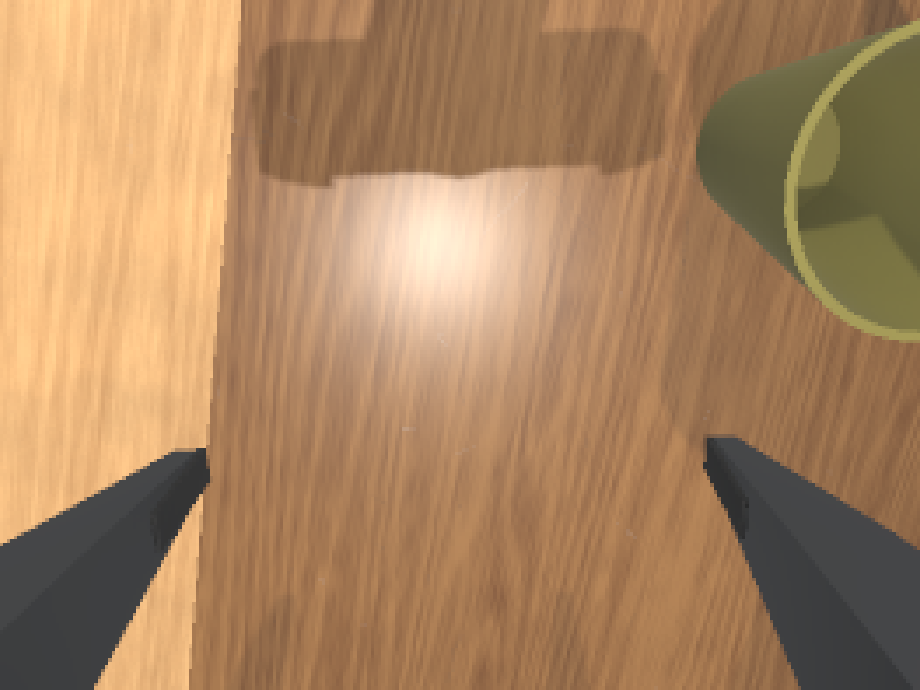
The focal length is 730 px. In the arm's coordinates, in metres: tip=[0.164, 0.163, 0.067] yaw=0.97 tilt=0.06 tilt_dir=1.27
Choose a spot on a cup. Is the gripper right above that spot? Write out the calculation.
Cup: pixel (914, 169)
Spot straight below the gripper: (455, 262)
Offset right in the picture ~ 0.163 m
Offset up in the picture ~ 0.039 m
Picture right, in the arm's axes = (cos(yaw), sin(yaw)) = (cos(0.97), sin(0.97)) = (0.565, 0.825)
Picture up, in the arm's axes = (-sin(yaw), cos(yaw)) = (-0.825, 0.565)
Move = offset right * picture right + offset up * picture up = 0.163 * (0.565, 0.825) + 0.039 * (-0.825, 0.565) = (0.060, 0.157) m
New position = tip + move = (0.164, 0.163) + (0.060, 0.157) = (0.224, 0.320) m
Length of the move = sqrt(0.060**2 + 0.157**2) = 0.168 m
Lined up (within 0.02 m)? 0.168 >= 0.02, so no
